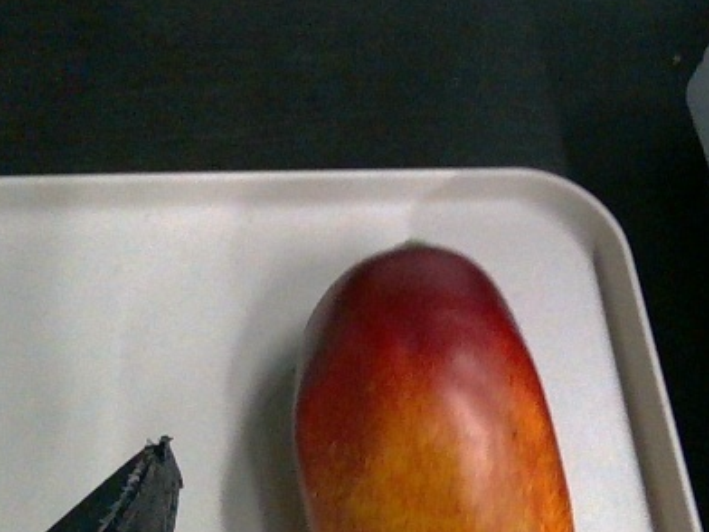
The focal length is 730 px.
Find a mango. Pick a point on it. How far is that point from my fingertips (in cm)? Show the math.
Where the fingertips would meet: pixel (464, 452), depth ≈ 10.0 cm
Mango: pixel (434, 496), depth ≈ 14.0 cm
Forward = object depth − fingertip depth = 14.0 − 10.0 = 4.0 cm
Right of the fingertips ≈ -0.2 cm
Down from the fingertips ≈ 1.8 cm
Distance = √(forward² + right² + down²) = √(4.0² + (-0.2)² + 1.8²) = 4.4 cm
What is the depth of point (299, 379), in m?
0.168
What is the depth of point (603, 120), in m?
0.267
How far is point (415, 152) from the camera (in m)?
0.254
